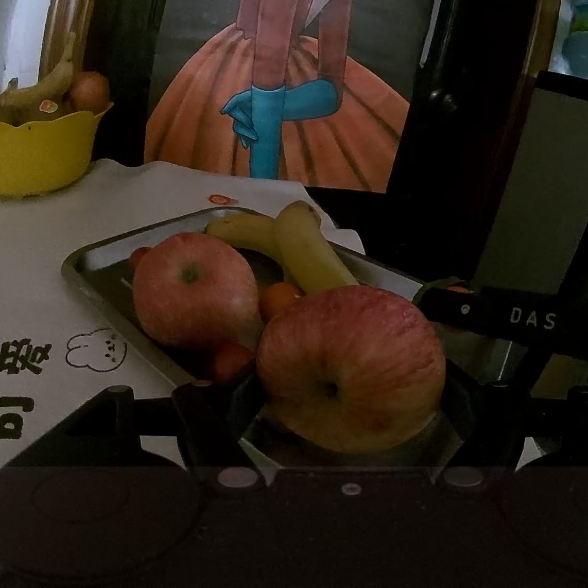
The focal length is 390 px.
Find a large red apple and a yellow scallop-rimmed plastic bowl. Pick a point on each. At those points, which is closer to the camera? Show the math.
Large red apple: pixel (351, 363), depth ≈ 11.3 cm
Yellow scallop-rimmed plastic bowl: pixel (39, 156), depth ≈ 30.6 cm
Depths: 11.3 < 30.6
Answer: large red apple
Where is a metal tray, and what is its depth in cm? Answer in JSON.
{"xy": [96, 270], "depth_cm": 25.6}
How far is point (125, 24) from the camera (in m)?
0.548
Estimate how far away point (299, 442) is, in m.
0.172
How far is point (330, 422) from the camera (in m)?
0.120
